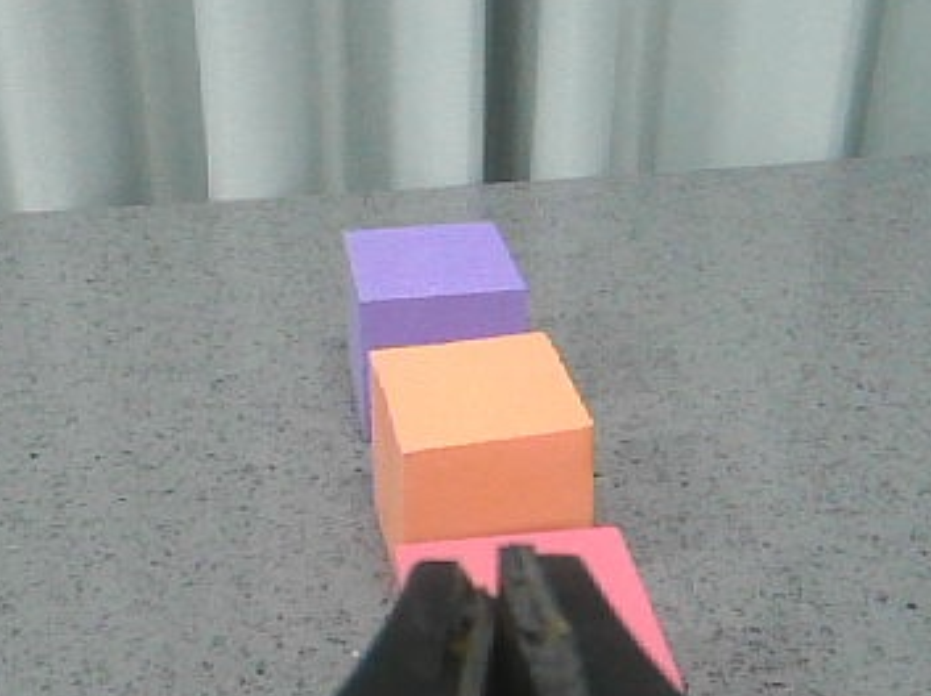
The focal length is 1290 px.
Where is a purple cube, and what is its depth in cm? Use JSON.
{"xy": [431, 283], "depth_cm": 46.8}
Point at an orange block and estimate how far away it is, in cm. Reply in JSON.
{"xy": [478, 420], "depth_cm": 38.6}
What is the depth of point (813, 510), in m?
0.452
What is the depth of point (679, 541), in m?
0.435
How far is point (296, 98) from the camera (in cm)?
68.6
